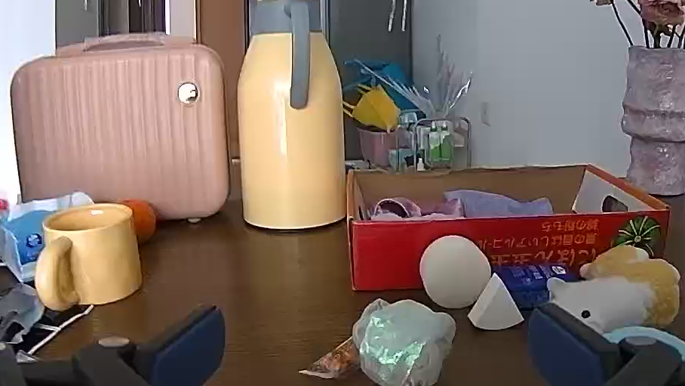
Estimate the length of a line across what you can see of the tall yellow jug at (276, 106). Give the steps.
Actual size: about 13.2 cm
Endpoints: (238, 108), (341, 104)
Size in pixels = sqrt((341 - 238)^2 + (108 - 104)^2) = 103 px
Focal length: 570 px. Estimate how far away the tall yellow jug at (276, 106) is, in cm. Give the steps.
Depth = focal length * actual size / size in pixels = 570 * 13.2 / 103 = 73.0 cm
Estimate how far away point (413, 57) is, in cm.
339.9
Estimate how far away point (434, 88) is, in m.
2.990
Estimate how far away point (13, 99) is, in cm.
63.8
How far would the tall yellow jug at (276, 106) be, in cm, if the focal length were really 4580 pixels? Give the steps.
Depth = focal length * actual size / size in pixels = 4580 * 13.2 / 103 = 587.0 cm
